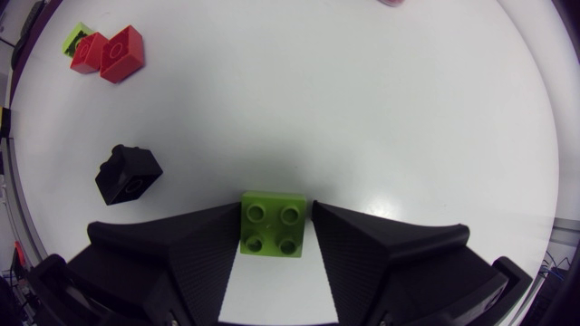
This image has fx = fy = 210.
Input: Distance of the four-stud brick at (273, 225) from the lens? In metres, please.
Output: It's 0.110 metres away.
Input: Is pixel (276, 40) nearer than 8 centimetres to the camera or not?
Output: No
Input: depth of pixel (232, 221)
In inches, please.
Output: That's 3.9 inches.
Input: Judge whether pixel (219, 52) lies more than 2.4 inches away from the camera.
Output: Yes
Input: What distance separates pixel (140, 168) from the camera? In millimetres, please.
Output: The camera is 94 millimetres from pixel (140, 168).
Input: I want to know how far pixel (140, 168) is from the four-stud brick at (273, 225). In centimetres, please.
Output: Approximately 8.1 centimetres.
